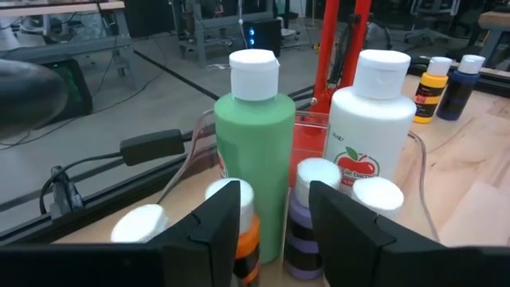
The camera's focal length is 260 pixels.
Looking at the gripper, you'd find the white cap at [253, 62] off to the left in this shot.
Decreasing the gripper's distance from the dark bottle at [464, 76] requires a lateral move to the right.
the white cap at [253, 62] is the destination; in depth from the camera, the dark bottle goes closer
